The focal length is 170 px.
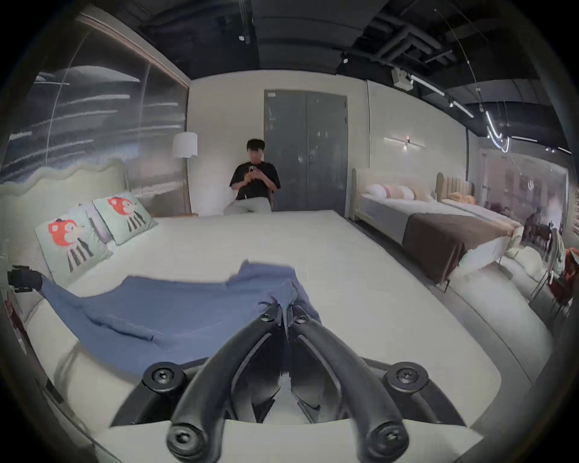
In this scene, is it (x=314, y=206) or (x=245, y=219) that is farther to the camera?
(x=314, y=206)

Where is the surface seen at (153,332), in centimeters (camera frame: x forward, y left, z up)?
(23.6, 27.7, -20.2)

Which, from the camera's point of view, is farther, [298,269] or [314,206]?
[314,206]

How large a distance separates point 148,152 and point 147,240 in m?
1.53

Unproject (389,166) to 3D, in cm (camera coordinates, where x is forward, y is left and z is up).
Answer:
(280.9, -194.5, 128.9)

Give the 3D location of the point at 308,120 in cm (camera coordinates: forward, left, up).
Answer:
(248.6, -32.3, 189.8)

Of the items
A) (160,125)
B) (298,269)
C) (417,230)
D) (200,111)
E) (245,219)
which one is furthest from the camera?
(200,111)

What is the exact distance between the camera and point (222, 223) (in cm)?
109.5

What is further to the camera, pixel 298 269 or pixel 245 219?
pixel 245 219

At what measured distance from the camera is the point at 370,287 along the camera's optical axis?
479 millimetres

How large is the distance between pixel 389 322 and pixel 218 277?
0.52m

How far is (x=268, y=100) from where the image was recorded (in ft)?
7.60

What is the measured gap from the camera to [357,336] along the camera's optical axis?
319 millimetres

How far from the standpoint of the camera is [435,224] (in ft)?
3.82

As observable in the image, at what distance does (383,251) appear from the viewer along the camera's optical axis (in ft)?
2.31

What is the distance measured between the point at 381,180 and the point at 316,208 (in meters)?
1.30

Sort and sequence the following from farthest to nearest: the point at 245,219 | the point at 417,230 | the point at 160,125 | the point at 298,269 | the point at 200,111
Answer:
1. the point at 200,111
2. the point at 160,125
3. the point at 417,230
4. the point at 245,219
5. the point at 298,269

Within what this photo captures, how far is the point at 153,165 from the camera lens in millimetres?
1627

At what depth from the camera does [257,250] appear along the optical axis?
0.72m

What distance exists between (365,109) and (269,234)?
3139 millimetres

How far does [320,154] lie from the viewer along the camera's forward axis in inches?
106.74

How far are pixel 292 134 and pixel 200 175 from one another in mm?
1698

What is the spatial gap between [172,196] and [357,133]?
3249 millimetres
